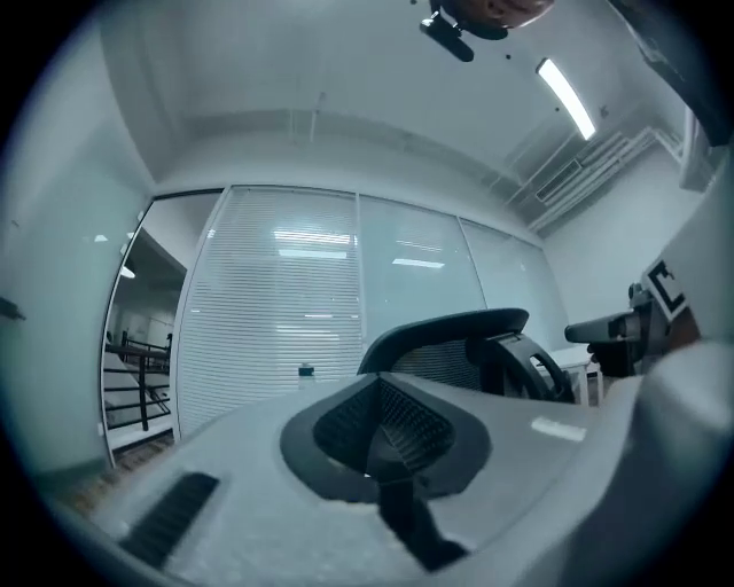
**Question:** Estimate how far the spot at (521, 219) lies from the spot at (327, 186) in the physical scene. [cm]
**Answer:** 316.5 cm

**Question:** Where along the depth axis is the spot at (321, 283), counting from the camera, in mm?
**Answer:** 1025 mm

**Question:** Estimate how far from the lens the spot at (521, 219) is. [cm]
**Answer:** 230.4 cm

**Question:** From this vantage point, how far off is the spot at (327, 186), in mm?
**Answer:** 1303 mm

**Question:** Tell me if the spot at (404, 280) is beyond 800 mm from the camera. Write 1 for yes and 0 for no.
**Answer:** 1

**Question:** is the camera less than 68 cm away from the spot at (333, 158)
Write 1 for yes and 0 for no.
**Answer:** 0

